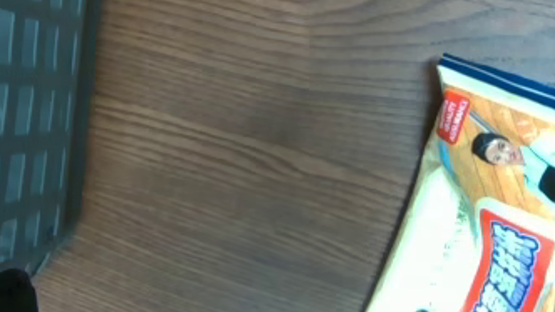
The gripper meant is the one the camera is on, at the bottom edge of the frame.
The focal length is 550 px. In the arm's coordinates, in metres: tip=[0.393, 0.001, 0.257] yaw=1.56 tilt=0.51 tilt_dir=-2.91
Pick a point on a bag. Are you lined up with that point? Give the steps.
Bag: pixel (545, 172)
Going straight down, the gripper lands at: (362, 178)
Gap right in the image ≈ 0.100 m
Gap up in the image ≈ 0.009 m
Image right, in the arm's axes = (cos(yaw), sin(yaw)) = (cos(1.56), sin(1.56)) = (0.011, 1.000)
Image up, in the arm's axes = (-sin(yaw), cos(yaw)) = (-1.000, 0.011)
Move = gap right · image right + gap up · image up = 0.100 · (0.011, 1.000) + 0.009 · (-1.000, 0.011) = (-0.008, 0.100) m
Target = tip + move = (0.393, 0.001) + (-0.008, 0.100) = (0.385, 0.101) m
Distance to move = √((-0.008)² + 0.100²) = 0.100 m
Lined up (within 0.02 m)? 0.100 ≥ 0.02, so no
